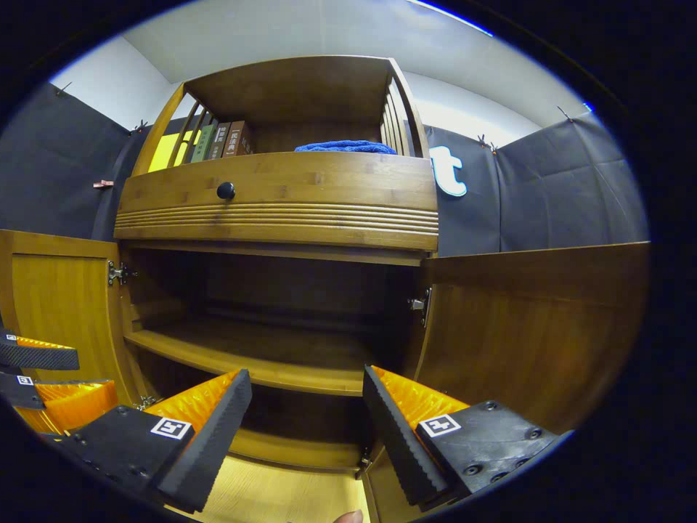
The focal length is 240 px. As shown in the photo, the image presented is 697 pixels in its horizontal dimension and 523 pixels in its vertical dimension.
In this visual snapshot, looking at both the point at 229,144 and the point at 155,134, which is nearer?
the point at 155,134

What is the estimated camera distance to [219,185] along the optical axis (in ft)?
0.352

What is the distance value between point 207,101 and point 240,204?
0.675 feet

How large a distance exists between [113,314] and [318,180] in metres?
0.183

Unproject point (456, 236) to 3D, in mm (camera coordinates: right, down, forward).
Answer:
(163, -42, 322)

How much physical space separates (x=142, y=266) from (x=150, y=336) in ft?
0.230

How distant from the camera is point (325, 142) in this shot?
0.246 meters

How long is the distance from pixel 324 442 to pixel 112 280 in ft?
0.830

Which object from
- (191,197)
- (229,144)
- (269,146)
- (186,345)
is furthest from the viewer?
(269,146)

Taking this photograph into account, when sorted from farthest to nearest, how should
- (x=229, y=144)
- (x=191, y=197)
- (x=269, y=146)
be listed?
(x=269, y=146) → (x=229, y=144) → (x=191, y=197)

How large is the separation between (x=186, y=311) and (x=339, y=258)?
0.207 m

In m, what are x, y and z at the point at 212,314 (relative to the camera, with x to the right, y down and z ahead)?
(-0.162, 0.073, 0.239)

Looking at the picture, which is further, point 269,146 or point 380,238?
point 269,146

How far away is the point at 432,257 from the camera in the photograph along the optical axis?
0.376 feet

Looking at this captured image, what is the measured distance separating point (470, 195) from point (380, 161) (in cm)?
29.3

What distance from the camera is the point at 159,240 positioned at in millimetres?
110

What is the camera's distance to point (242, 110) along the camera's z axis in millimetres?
198

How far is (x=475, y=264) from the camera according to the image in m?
0.075

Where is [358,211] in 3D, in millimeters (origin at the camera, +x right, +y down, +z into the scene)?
(5, -27, 108)

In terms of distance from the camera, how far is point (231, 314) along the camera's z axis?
246mm

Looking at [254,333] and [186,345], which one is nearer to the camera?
[186,345]

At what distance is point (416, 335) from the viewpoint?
114 mm

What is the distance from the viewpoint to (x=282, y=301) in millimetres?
250
